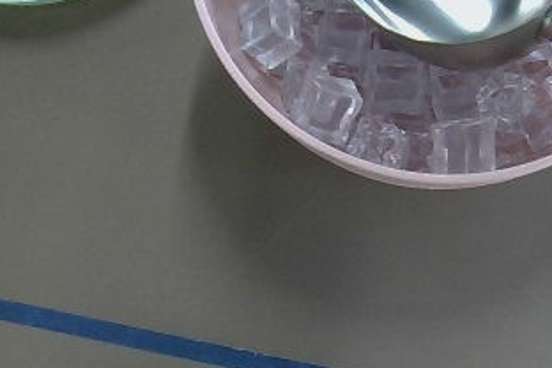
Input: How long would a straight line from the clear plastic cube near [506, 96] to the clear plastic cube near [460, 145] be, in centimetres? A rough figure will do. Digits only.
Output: 3
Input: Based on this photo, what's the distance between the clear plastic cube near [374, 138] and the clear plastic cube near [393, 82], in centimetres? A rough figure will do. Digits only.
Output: 3
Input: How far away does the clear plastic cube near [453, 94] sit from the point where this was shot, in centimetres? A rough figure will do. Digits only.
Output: 35
